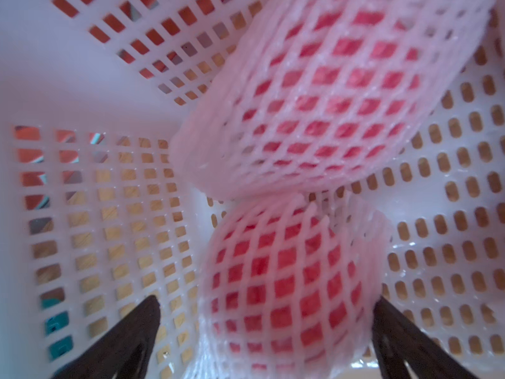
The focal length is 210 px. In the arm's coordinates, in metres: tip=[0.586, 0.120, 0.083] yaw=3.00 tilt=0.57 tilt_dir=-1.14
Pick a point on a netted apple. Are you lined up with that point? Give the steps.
Netted apple: pixel (282, 288)
Where the gripper would land: (265, 305)
Gap right in the image ≈ 0.010 m
Gap up in the image ≈ 0.012 m
Image right, in the arm's axes = (cos(yaw), sin(yaw)) = (cos(3.00), sin(3.00)) = (-0.990, 0.141)
Image up, in the arm's axes = (-sin(yaw), cos(yaw)) = (-0.141, -0.990)
Move = gap right * image right + gap up * image up = 0.010 * (-0.990, 0.141) + 0.012 * (-0.141, -0.990) = (-0.012, -0.010) m
New position = tip + move = (0.586, 0.120) + (-0.012, -0.010) = (0.574, 0.110) m
Distance to move = sqrt((-0.012)^2 + (-0.010)^2) = 0.016 m
Lined up (within 0.02 m)? 0.016 < 0.02, so yes
